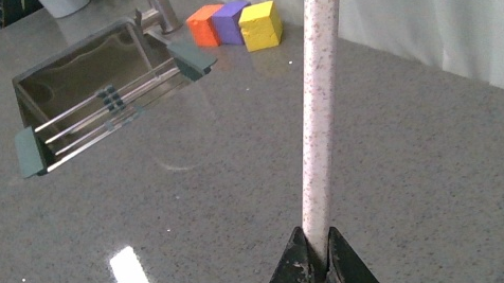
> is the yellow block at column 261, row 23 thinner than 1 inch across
nope
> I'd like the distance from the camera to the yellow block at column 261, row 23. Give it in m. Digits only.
0.736
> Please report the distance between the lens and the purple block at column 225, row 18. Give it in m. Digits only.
0.780
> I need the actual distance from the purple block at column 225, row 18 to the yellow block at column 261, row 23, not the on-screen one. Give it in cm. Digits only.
8.4
